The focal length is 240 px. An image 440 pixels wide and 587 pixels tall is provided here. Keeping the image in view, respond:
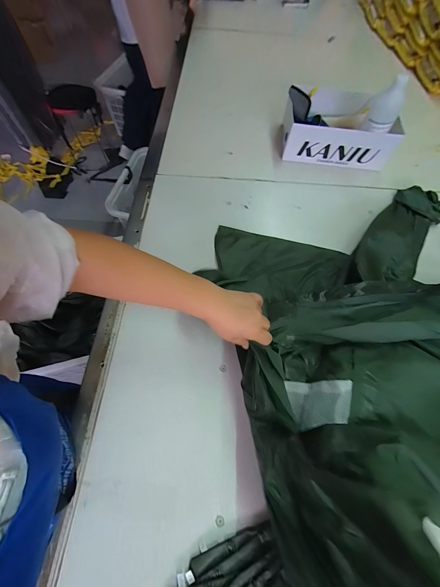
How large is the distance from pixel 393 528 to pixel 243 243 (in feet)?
1.89

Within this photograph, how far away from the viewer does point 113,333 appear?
53.6 cm

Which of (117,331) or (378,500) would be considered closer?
(378,500)

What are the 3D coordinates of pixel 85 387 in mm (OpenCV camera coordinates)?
(-273, 189, 484)

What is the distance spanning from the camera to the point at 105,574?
0.37 m

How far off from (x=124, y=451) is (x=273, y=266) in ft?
1.71

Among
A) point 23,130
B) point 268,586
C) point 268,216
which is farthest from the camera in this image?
point 23,130

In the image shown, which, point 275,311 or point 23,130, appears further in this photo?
point 23,130

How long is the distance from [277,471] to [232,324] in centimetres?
22.9

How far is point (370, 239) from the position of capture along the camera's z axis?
2.119 ft

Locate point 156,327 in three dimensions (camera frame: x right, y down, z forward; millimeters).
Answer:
(-144, 77, 544)

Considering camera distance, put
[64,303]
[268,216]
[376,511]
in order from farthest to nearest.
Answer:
1. [64,303]
2. [268,216]
3. [376,511]

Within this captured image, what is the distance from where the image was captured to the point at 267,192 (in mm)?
759

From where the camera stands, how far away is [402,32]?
4.851 feet

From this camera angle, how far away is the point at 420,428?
40.6cm

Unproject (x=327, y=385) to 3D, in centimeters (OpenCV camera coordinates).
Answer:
(19.1, 16.3, 42.5)

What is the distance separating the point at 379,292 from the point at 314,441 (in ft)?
1.18

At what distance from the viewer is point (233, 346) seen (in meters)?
0.53

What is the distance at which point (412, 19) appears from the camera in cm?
141.4

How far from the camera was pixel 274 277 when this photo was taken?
62.6 centimetres

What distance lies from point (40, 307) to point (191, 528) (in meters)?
0.42

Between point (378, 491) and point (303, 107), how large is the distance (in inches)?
41.03
